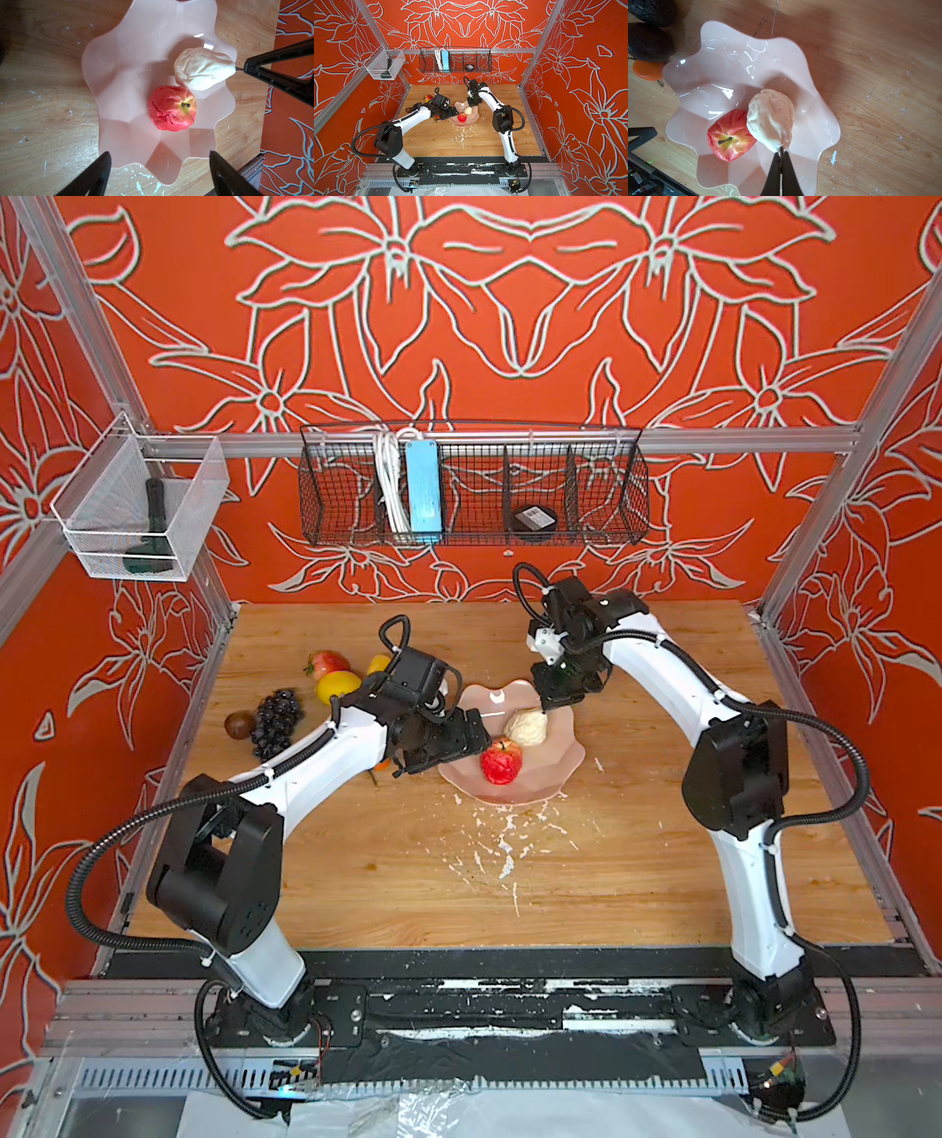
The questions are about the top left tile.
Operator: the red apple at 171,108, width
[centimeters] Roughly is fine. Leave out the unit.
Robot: 7
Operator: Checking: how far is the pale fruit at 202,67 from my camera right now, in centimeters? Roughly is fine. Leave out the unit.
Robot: 16
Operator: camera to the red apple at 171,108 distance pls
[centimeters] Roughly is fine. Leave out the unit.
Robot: 14
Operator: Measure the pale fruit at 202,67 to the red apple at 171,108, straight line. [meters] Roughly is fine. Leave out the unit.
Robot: 0.07
